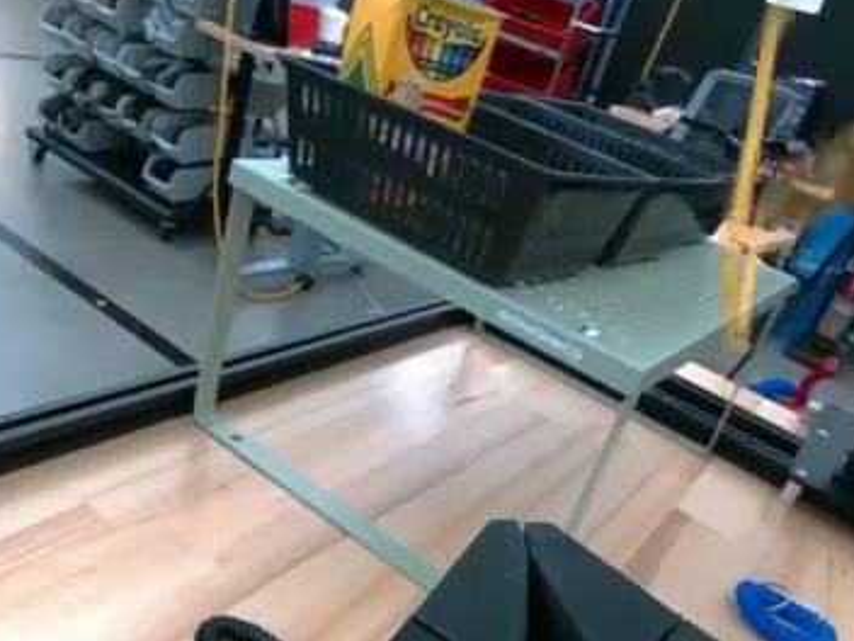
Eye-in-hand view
Input: Would rotating the camera to the left push the black coil further from the centre of view?
Output: no
Input: Hooking the black coil and towing it rightward across the picture would take it which way, away from the centre or toward the centre?
Output: toward the centre
